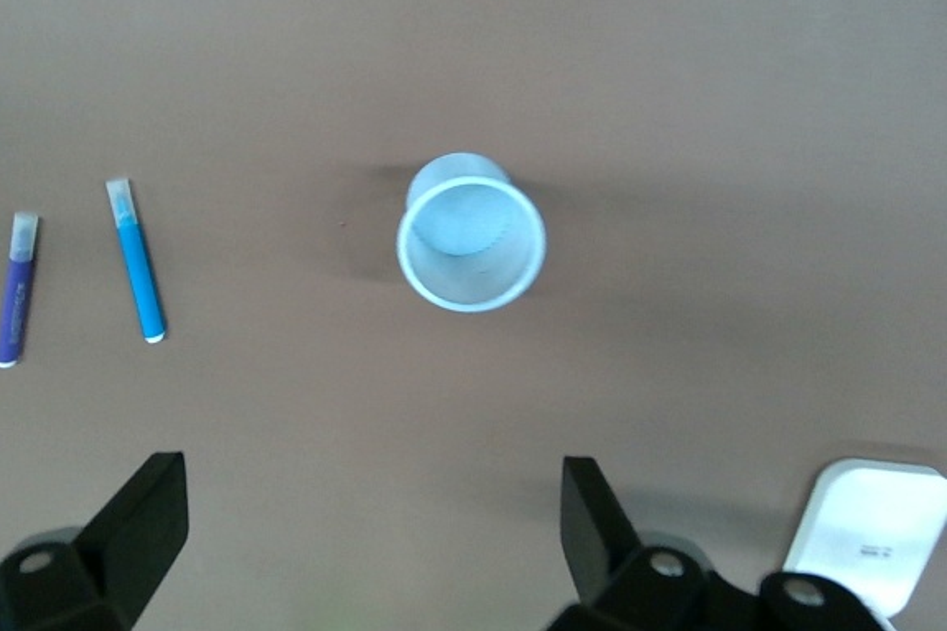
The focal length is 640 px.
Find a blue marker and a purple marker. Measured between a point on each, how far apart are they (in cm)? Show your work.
Blue marker: pixel (140, 277), depth ~ 49.2 cm
Purple marker: pixel (27, 221), depth ~ 48.0 cm
Offset in the image plane ~ 9.3 cm
Depth offset = 49.2 - 48.0 = 1.2 cm
Distance = sqrt(offset in the image plane**2 + depth offset**2) = sqrt(9.3**2 + 1.2**2) = 9.4 cm
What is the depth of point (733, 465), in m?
0.57
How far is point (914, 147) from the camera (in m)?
0.48
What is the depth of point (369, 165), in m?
0.48
